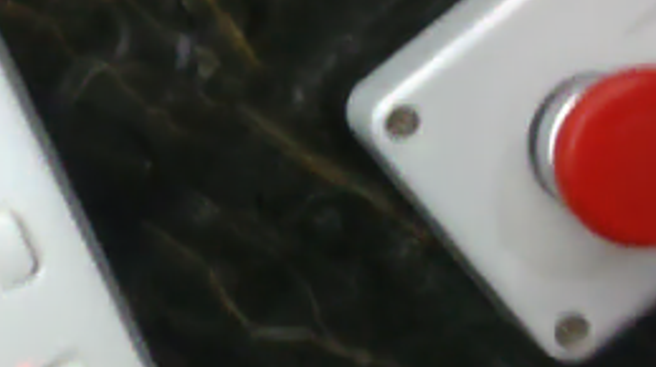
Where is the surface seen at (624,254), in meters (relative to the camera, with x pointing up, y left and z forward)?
(-0.015, -0.062, 0.257)

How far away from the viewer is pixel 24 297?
27.8 cm

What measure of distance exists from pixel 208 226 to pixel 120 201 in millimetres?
25

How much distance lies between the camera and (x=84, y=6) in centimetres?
29.9

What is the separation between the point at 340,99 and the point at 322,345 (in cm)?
6.8

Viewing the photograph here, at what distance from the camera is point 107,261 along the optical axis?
0.994 feet

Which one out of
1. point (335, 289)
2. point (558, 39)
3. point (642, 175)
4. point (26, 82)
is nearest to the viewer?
point (642, 175)

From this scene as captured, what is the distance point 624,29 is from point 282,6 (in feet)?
0.306

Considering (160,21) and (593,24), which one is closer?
(593,24)

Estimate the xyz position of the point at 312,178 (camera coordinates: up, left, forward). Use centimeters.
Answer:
(0.1, 0.4, 31.5)

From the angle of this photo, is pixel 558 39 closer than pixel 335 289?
Yes

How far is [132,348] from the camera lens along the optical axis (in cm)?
28.7

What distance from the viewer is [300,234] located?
1.038 feet

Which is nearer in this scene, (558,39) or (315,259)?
(558,39)

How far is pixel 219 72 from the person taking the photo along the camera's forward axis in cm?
30.6

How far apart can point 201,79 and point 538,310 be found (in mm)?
107

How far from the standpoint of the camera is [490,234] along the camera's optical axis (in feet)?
0.829

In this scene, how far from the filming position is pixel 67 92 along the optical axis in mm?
301

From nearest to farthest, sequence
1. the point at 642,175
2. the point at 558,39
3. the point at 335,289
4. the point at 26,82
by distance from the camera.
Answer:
the point at 642,175, the point at 558,39, the point at 26,82, the point at 335,289

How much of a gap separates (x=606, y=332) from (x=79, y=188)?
137 millimetres

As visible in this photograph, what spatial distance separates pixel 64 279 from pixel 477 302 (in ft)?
0.379

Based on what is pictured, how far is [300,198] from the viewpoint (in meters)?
0.315

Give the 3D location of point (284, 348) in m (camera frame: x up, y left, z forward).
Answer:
(-0.045, 0.012, 0.321)
